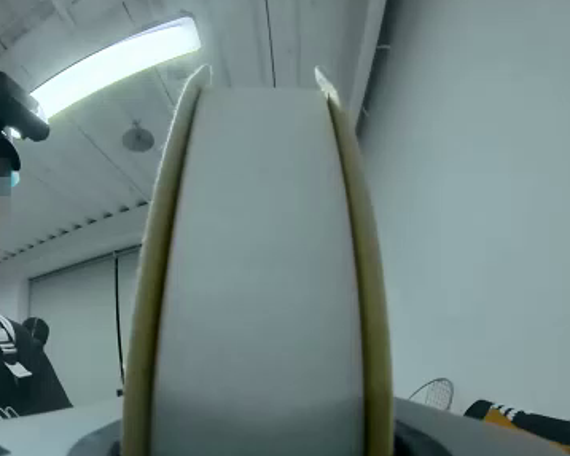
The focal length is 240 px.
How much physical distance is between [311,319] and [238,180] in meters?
0.053

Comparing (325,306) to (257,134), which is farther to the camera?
(257,134)

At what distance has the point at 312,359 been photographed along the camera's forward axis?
62mm

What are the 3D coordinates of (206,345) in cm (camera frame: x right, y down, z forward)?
(-2.2, 3.2, 5.9)

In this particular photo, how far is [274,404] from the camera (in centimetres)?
5.5

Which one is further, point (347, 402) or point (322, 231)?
point (322, 231)

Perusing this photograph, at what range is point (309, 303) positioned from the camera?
2.72 inches

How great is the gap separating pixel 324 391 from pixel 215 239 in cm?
5.6

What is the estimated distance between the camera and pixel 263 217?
3.15 inches

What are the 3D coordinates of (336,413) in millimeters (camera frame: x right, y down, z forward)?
(16, 52, 56)

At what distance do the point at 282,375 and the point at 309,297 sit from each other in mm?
24

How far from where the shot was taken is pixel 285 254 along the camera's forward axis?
0.075m

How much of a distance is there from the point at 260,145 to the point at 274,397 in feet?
0.289

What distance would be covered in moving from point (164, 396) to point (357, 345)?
57 mm

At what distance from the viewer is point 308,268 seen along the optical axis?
0.244 ft

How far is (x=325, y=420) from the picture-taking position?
5.5 cm

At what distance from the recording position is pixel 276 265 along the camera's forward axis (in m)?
0.073

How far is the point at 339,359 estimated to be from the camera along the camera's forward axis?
0.063 metres

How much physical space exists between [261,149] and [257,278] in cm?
5.2

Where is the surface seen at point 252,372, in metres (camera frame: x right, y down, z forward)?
(-0.009, 0.039, 0.058)

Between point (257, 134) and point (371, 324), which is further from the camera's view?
point (257, 134)
